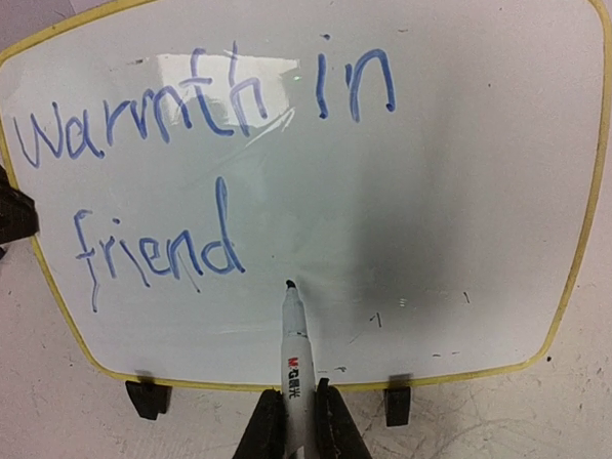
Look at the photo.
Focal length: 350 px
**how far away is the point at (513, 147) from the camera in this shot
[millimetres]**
The camera is 127mm from the point at (513, 147).

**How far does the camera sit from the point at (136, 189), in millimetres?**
I'd estimate 144mm.

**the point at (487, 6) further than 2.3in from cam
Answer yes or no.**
yes

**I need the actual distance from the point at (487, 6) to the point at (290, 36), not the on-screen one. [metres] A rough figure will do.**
Looks like 0.08m.

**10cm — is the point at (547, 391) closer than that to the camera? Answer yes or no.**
no

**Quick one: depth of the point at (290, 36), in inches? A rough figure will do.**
4in or so.

